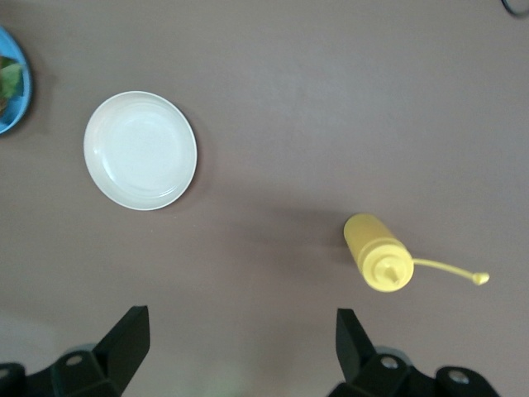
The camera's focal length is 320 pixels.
By how much, and which way, is the yellow bottle off to the side of the gripper?
=> Should be 153 mm right.
How far must the end effector move forward until its tips are level with the yellow bottle?
=> About 210 mm along the axis.
